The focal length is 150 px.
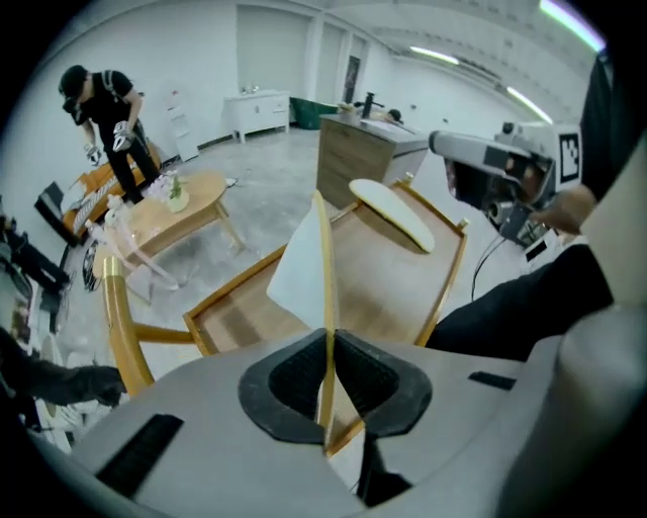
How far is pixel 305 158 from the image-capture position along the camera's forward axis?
1860 mm

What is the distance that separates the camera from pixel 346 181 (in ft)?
2.845

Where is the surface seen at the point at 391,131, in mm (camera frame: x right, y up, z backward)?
(374, 738, -707)

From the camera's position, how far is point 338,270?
276 mm

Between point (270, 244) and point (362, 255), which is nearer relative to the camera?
point (362, 255)

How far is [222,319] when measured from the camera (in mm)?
196

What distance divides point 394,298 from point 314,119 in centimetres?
354.9

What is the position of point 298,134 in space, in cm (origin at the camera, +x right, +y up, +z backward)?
(-55.1, 231.1, -239.7)

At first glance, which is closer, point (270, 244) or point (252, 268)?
point (252, 268)

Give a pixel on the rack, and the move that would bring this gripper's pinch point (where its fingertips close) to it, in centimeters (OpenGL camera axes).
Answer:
(403,293), offset (13.8, -1.9, -16.3)

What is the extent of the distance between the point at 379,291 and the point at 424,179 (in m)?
2.035

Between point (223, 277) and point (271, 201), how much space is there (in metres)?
0.786

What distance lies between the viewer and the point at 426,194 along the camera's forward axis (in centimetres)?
172.9

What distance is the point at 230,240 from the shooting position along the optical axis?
3.422 feet

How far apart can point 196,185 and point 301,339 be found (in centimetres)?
105.1

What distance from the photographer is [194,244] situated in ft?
3.196

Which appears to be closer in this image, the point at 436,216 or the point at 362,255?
the point at 362,255

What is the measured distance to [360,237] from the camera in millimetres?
322

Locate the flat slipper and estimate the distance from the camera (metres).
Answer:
(393, 216), 0.328 metres
